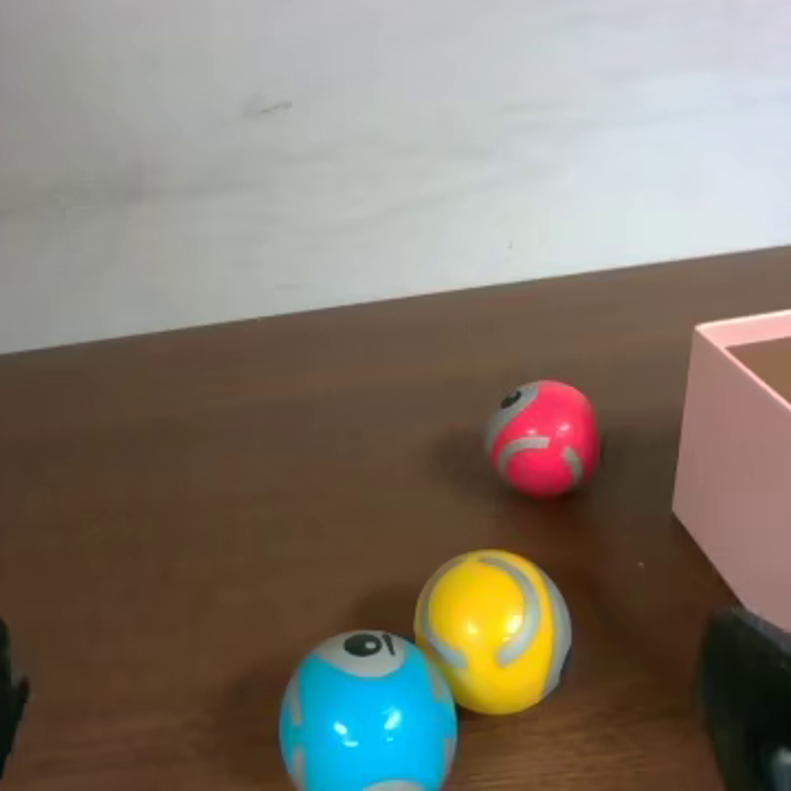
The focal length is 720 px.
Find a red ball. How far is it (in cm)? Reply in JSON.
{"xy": [541, 431], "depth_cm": 34.9}
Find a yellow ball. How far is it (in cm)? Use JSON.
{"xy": [491, 607], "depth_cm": 25.0}
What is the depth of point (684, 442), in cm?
32.9
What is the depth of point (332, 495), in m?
0.40
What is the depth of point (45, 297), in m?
0.61
